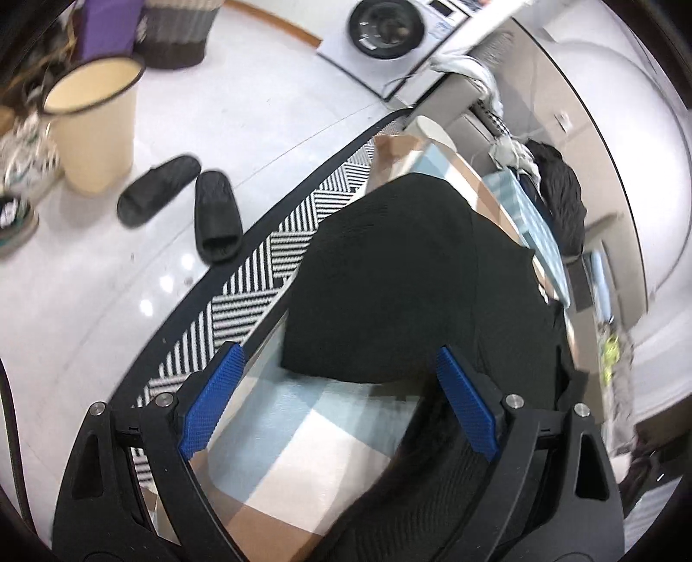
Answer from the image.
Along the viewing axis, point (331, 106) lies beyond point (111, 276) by 0.83 metres.
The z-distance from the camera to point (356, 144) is 1.24 metres.
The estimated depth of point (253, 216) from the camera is 0.80 metres.
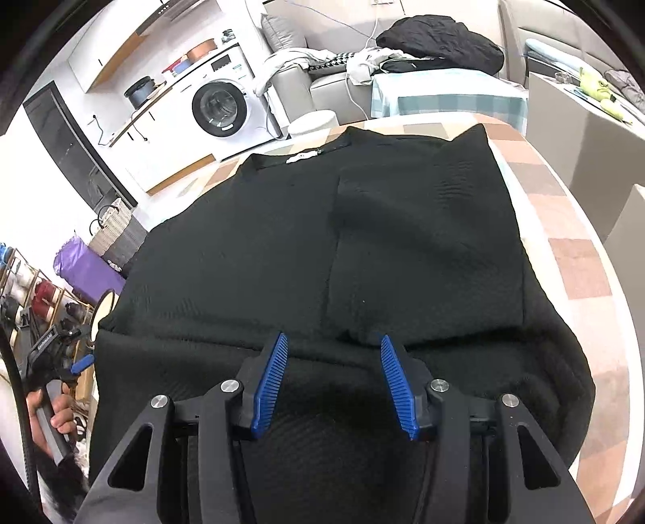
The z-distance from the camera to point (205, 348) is 0.18 metres.
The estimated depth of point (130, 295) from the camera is 0.30 metres.
